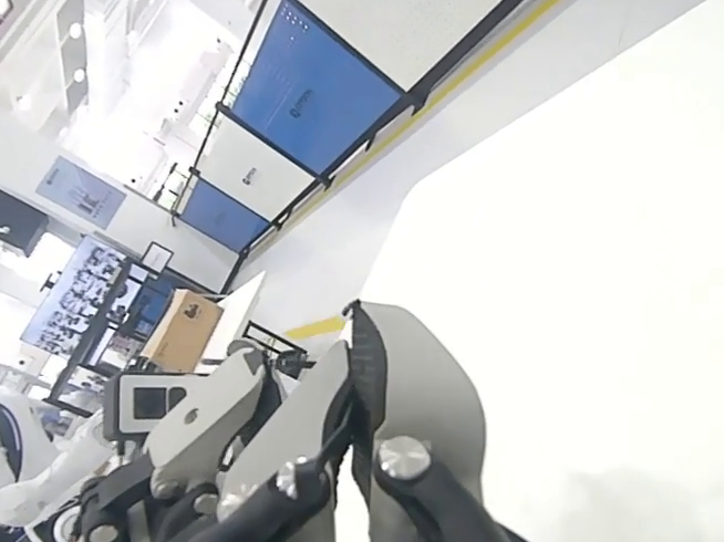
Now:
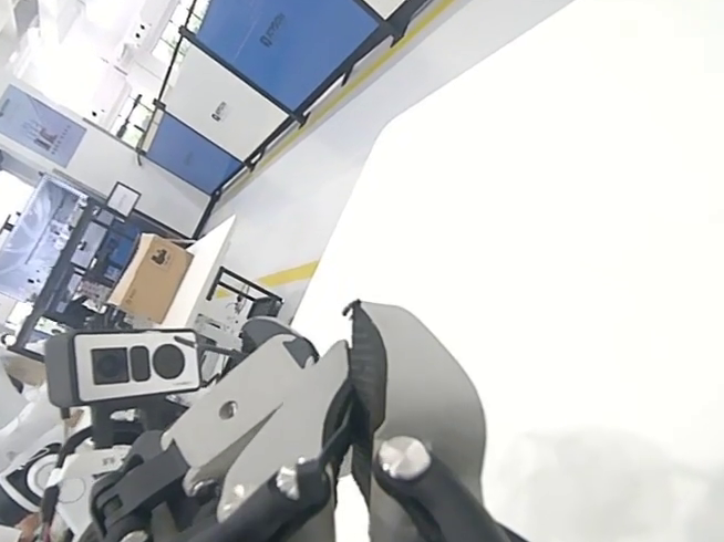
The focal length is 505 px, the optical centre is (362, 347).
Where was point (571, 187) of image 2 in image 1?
[596, 240]
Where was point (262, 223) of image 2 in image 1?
[289, 279]
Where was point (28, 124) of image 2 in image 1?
[73, 191]
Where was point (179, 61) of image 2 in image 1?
[214, 132]
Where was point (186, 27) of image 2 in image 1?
[222, 102]
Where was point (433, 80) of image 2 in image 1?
[453, 144]
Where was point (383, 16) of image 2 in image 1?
[404, 88]
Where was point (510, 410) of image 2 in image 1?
[545, 455]
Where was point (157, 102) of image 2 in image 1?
[192, 169]
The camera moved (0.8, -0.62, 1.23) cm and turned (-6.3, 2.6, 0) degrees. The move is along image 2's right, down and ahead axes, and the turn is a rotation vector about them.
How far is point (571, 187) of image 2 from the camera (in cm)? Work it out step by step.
In image 1: (596, 240)
Lens distortion: small
Without the rotation = (596, 240) rotated by (6.3, -2.6, 0) degrees = (575, 183)
Disparity in x = 575 - 571 = 4 px, too small to triangulate
Depth by eye ≈ 34.1 cm
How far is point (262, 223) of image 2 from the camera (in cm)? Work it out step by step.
In image 1: (289, 279)
Lens distortion: small
Without the rotation = (289, 279) rotated by (6.3, -2.6, 0) degrees = (264, 221)
Disparity in x = 264 - 262 = 2 px, too small to triangulate
Depth by eye ≈ 344.0 cm
